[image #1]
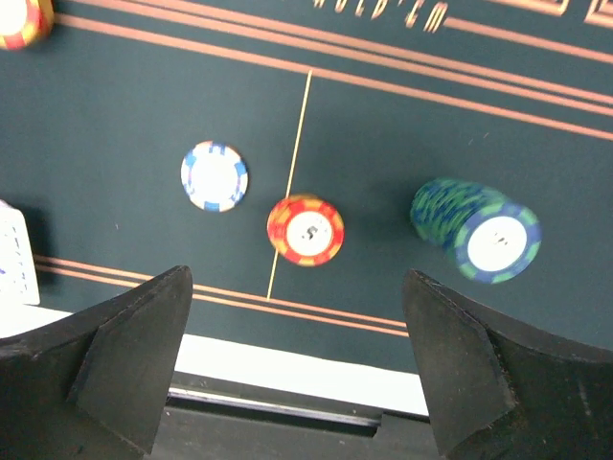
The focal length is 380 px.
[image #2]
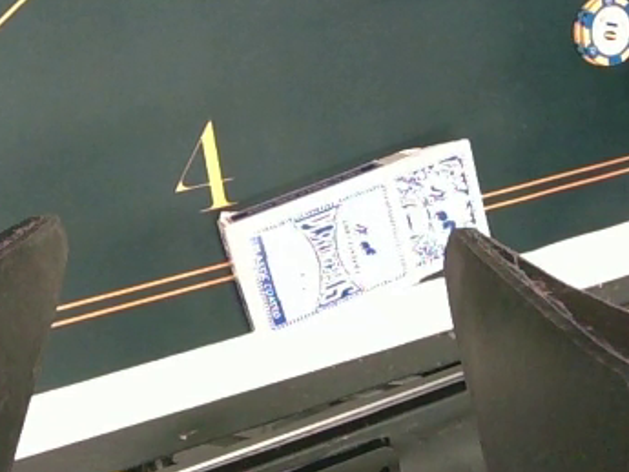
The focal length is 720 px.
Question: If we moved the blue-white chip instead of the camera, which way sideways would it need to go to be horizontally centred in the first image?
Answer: right

